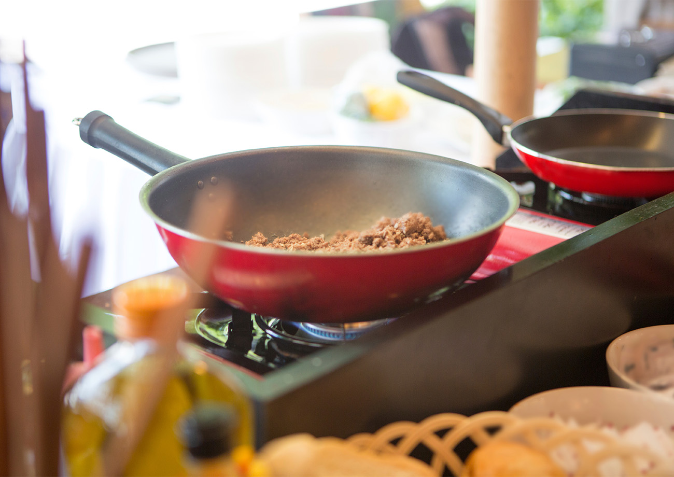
The physical length of the pan rim at pixel x=352, y=255 comes to roughly 11 in.
In the real scene, the pan rim at pixel x=352, y=255 and the bottle cap at pixel x=145, y=304 are separated by 7 in, point to point.
As far as I can tell, the bottle cap at pixel x=145, y=304 is 22 in from the camera.
